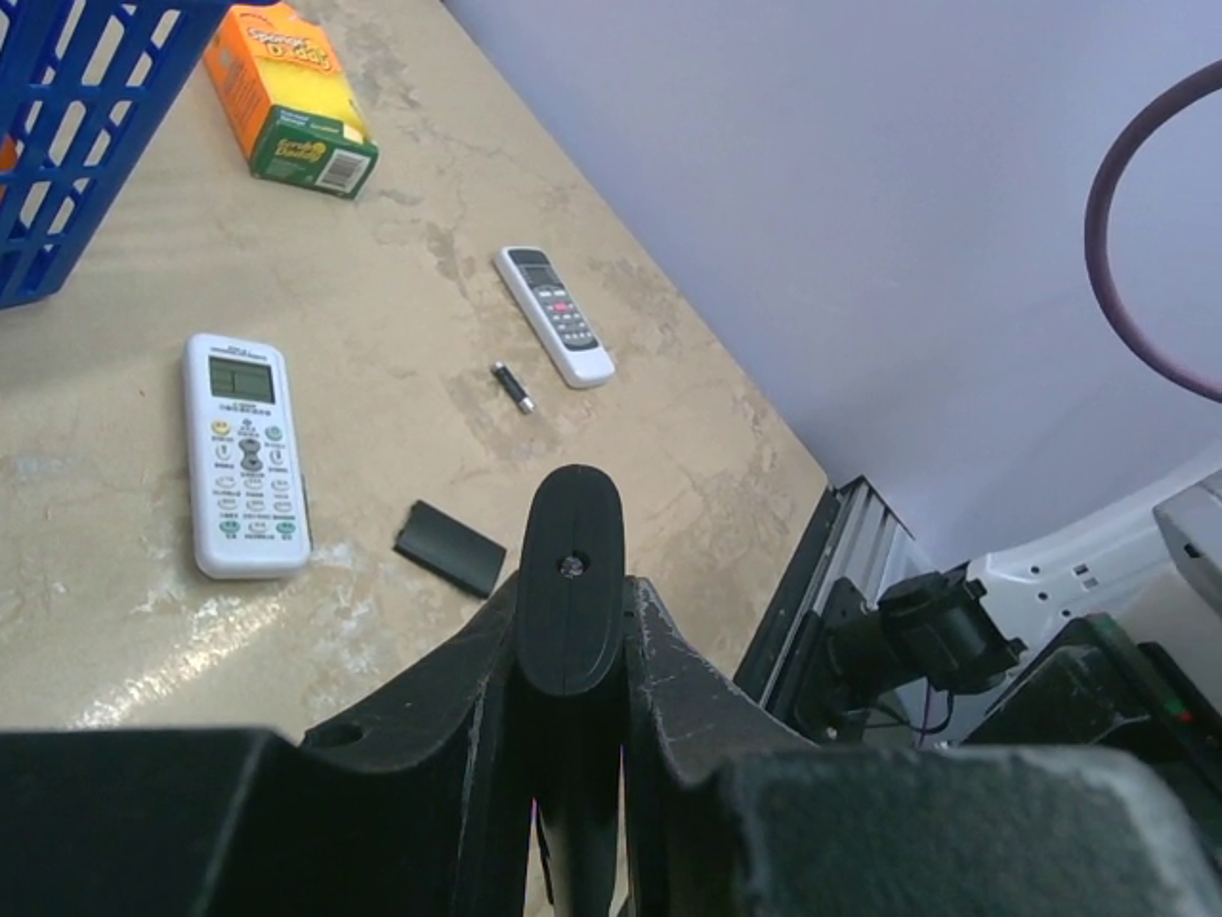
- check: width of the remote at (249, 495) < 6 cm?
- Yes.
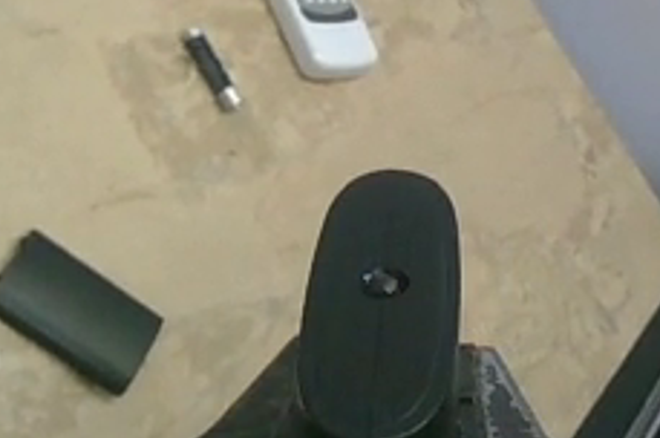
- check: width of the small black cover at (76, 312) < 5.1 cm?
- Yes.
